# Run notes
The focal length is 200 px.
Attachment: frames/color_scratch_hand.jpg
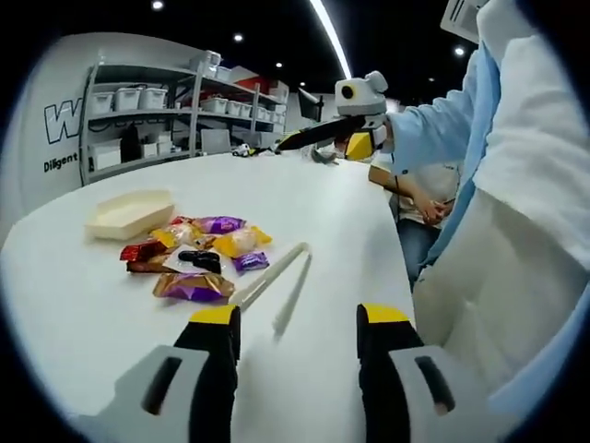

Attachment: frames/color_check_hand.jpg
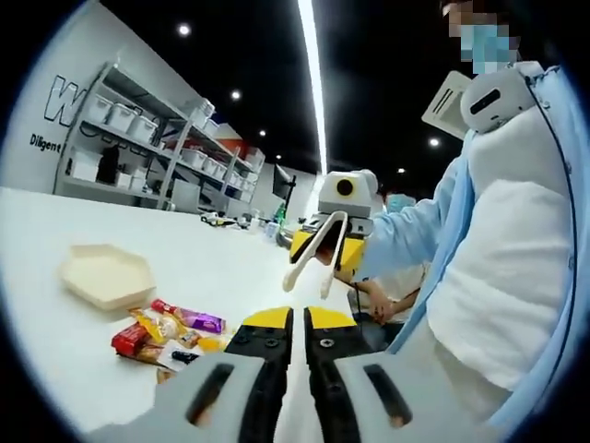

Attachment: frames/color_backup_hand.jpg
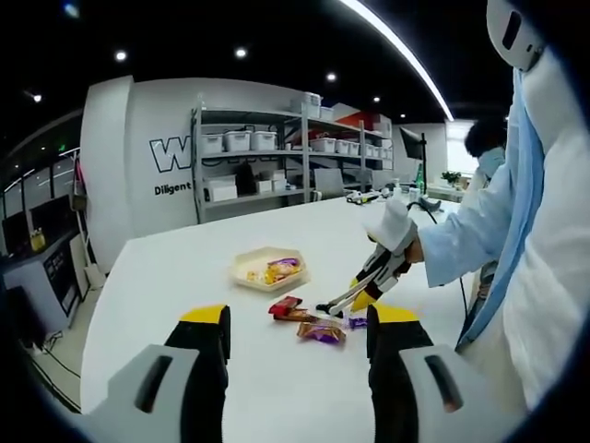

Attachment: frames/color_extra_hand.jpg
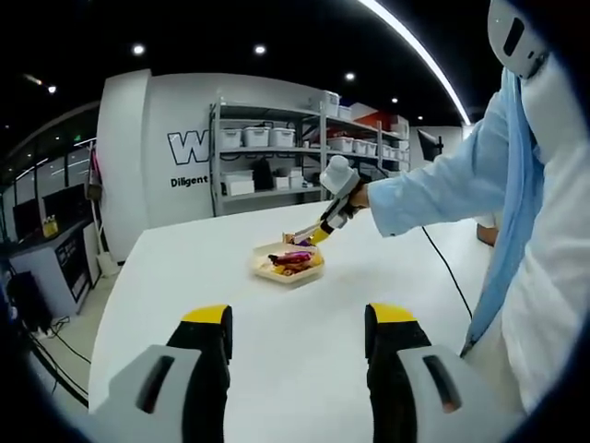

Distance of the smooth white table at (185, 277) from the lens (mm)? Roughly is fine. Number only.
462
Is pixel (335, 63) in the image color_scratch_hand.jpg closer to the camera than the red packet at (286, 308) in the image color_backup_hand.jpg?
No.
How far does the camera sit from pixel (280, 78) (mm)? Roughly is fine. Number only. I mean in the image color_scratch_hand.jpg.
4317
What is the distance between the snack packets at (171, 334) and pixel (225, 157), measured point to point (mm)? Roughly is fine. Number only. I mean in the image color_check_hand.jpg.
4231
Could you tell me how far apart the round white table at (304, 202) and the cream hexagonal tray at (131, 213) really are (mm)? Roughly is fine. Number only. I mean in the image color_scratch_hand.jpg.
409
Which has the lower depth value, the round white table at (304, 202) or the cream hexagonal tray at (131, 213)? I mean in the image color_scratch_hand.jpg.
cream hexagonal tray
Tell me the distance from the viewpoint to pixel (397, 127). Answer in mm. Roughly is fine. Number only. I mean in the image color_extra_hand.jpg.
4182
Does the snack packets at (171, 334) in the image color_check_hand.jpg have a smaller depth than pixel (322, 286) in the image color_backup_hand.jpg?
Yes.
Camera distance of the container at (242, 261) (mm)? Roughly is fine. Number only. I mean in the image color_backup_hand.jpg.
561
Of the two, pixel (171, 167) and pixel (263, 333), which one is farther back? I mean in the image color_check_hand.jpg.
pixel (171, 167)
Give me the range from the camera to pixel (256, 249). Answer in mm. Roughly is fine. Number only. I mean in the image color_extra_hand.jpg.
585
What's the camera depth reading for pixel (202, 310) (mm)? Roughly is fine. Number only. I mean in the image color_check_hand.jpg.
309
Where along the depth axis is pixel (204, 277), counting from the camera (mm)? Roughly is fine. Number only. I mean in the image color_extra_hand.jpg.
470
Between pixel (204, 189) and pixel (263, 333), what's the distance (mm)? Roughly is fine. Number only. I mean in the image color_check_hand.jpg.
4329
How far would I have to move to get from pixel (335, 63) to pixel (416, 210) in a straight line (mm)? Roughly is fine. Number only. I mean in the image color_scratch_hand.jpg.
4526
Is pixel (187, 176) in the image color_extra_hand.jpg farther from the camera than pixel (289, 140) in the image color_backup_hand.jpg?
No.
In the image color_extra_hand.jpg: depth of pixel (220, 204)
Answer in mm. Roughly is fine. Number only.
2110
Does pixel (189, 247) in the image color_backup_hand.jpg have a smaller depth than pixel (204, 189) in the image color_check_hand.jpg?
Yes.
